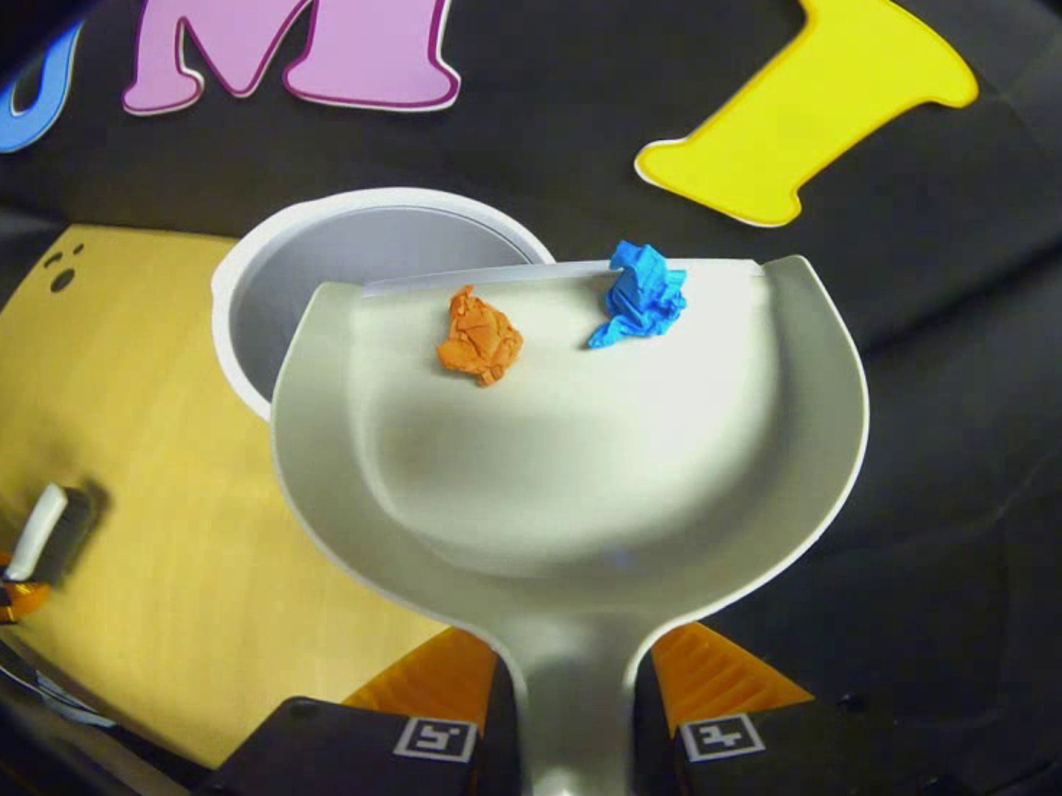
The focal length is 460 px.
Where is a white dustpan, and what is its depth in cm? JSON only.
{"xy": [565, 506], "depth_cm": 16.3}
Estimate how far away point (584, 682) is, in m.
0.096
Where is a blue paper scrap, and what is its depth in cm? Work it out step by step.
Pixel: (643, 296)
Edges: (607, 293), (680, 313)
Size in the image = sqrt((680 - 607)**2 + (313 - 293)**2) = 76 px
Physical size ~ 2.9 cm
Depth = focal length * physical size / size in the image = 460 * 2.9 / 76 = 17.6 cm
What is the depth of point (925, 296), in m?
0.380
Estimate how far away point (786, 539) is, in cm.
12.2
